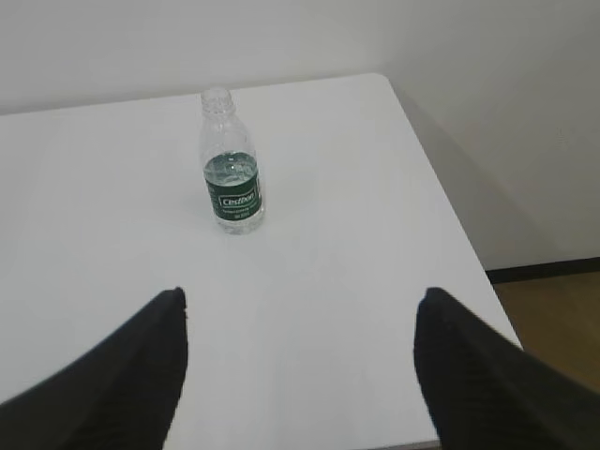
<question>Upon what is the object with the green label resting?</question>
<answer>On a white table</answer>
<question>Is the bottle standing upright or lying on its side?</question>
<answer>The bottle is standing upright.</answer>
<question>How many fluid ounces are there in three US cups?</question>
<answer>Three US cups contain 24 US fluid ounces.</answer>
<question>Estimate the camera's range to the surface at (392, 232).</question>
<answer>Maybe 52.0 centimetres.</answer>
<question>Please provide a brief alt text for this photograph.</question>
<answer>A clear plastic bottle with a green label stands on a white table, with two dark gripper fingers in the foreground.</answer>
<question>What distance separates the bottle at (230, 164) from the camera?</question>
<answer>46.5 centimetres from the camera.</answer>
